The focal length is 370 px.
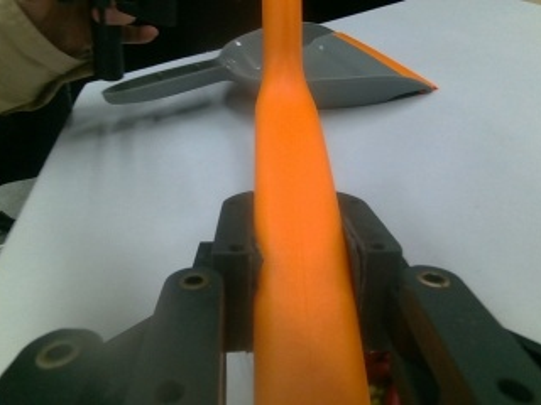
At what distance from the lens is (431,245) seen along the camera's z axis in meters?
0.17

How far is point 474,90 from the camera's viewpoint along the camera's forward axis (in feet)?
0.90

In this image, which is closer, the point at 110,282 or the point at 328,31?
the point at 110,282

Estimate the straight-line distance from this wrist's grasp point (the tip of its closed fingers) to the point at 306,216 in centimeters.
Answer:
2.6

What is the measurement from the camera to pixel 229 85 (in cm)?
36.4

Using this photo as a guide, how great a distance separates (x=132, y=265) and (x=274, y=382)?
14.9 cm

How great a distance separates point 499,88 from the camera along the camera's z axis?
0.27m

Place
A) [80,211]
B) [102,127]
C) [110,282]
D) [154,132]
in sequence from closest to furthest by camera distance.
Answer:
[110,282] → [80,211] → [154,132] → [102,127]

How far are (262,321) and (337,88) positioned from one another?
0.23m

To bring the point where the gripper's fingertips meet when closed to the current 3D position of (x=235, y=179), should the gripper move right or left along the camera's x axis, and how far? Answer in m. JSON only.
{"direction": "left", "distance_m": 0.028}

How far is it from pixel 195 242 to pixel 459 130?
179mm

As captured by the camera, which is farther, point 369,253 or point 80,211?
point 80,211

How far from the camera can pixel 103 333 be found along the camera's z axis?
165 millimetres

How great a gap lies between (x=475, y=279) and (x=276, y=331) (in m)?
0.12

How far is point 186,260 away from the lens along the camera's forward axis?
0.627 ft

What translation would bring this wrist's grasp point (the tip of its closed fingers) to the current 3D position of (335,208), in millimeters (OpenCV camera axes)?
(11, -5, -21)

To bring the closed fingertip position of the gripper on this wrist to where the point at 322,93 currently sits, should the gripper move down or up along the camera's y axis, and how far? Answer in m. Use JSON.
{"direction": "up", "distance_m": 0.089}

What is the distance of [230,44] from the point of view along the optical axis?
351mm

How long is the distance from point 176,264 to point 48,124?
0.27 m

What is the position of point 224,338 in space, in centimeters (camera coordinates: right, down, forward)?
(-0.7, 2.2, 5.9)

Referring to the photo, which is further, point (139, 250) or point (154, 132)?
point (154, 132)

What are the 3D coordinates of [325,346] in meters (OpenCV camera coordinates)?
(0.010, 0.027, 0.069)

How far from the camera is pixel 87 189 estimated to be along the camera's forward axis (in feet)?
0.86

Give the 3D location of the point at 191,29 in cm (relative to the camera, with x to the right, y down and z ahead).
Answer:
(-11.8, -25.9, 54.4)

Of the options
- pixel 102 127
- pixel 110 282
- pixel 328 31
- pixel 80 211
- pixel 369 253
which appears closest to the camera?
pixel 369 253

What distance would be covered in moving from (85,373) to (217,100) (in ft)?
1.03

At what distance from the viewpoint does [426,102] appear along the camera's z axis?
274mm
